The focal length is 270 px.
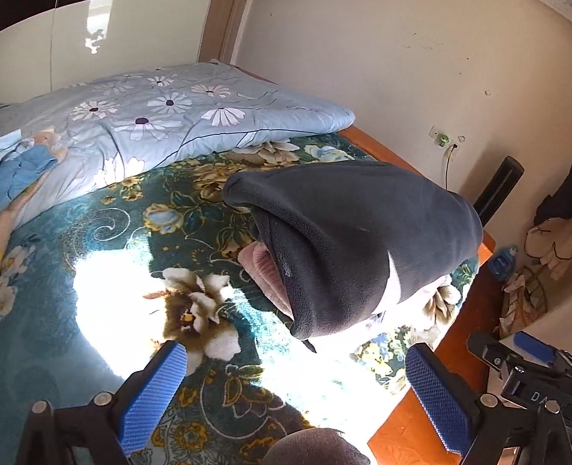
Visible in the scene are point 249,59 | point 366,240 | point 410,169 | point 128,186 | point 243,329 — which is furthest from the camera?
point 249,59

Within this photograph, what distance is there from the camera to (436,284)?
17.37 inches

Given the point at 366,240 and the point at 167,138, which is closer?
the point at 366,240

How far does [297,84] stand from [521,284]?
2538mm

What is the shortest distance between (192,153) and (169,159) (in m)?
0.06

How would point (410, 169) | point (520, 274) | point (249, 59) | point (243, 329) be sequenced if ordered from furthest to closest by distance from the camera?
point (249, 59) → point (520, 274) → point (410, 169) → point (243, 329)

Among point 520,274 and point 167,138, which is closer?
point 167,138

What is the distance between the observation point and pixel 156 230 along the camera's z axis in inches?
16.82

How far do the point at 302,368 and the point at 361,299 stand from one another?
15.9 cm

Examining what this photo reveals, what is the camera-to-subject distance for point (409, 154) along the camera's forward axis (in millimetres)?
1788

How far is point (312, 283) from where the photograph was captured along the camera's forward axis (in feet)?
0.71

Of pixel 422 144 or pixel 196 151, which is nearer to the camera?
pixel 196 151

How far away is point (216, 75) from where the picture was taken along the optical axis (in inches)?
43.81

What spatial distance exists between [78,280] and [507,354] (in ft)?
1.74

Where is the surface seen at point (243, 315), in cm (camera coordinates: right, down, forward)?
(-6.0, 11.5, 35.6)

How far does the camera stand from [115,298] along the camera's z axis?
324 millimetres

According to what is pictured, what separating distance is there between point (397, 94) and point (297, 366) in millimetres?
2019

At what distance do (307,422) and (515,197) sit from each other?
1.79 metres

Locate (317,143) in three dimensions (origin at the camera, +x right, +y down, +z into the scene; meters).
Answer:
(0.097, -0.284, 0.811)

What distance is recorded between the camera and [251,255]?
0.38 meters

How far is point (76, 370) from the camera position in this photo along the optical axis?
0.770ft

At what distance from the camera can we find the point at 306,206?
10.28 inches

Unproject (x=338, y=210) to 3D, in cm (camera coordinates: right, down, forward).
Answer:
(5.3, -2.3, 26.7)
